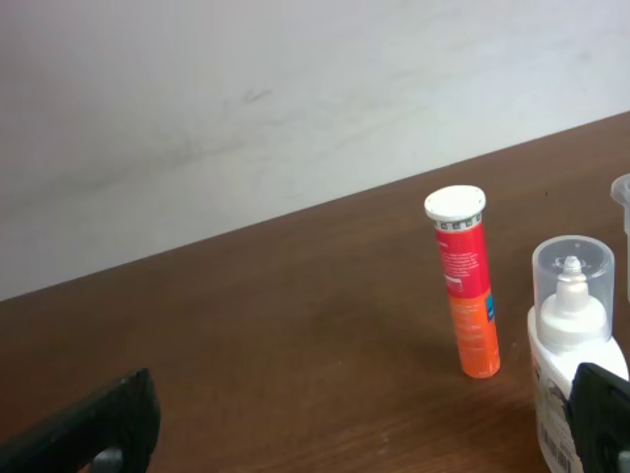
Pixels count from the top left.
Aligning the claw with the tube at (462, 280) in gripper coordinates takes 57 millimetres right and 62 millimetres down.
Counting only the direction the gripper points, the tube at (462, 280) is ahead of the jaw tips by 146 millimetres.
